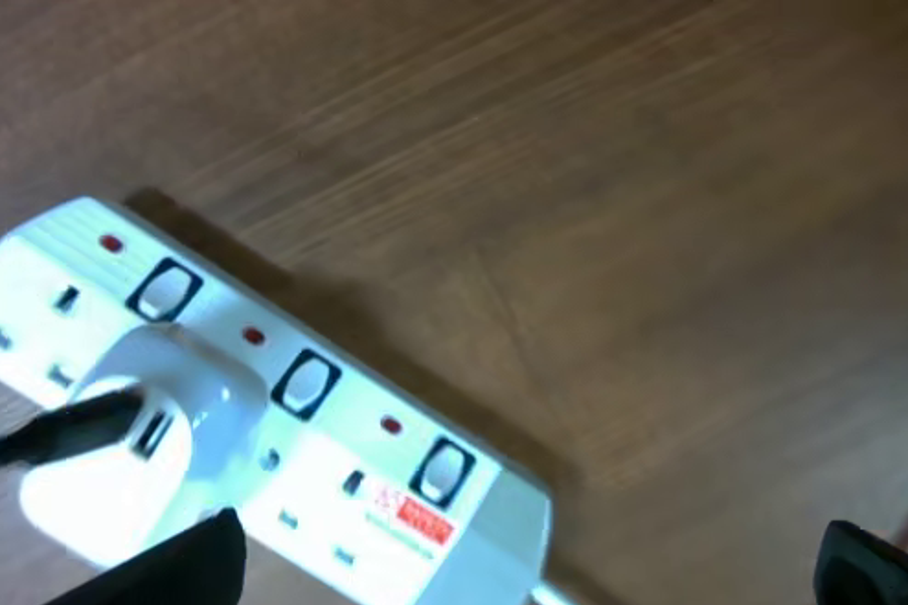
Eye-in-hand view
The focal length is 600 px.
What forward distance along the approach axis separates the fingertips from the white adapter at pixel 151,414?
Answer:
6.3 centimeters
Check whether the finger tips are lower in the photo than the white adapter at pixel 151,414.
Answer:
Yes
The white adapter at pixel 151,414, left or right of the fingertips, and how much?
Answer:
Left: 10.2 centimeters
